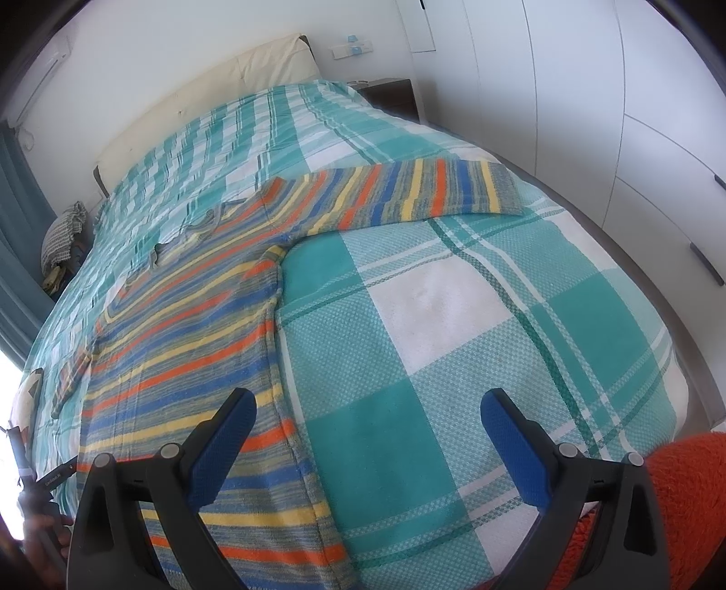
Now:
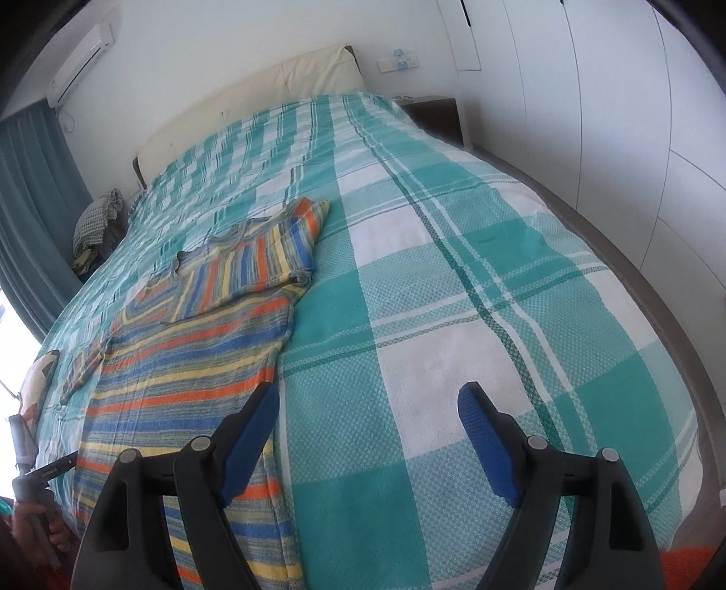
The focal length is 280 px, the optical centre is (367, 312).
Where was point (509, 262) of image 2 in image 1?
[474, 211]
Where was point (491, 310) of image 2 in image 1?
[463, 247]
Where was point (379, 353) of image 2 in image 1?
[370, 291]
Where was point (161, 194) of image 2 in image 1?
[124, 199]
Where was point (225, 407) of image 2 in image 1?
[228, 366]
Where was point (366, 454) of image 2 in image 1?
[372, 377]
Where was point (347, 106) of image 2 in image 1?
[304, 94]
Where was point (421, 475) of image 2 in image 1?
[425, 386]
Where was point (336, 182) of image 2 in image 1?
[304, 162]
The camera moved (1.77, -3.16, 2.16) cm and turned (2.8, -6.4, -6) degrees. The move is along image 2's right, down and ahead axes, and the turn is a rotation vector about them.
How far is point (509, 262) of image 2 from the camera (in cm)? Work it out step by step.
Match in image 1: (474, 211)
Lens distortion: too large to triangulate
Depth by eye ~ 20.7 cm
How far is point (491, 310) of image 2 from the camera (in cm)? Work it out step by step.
Match in image 1: (463, 247)
Lens distortion: too large to triangulate
Depth by eye ~ 18.3 cm
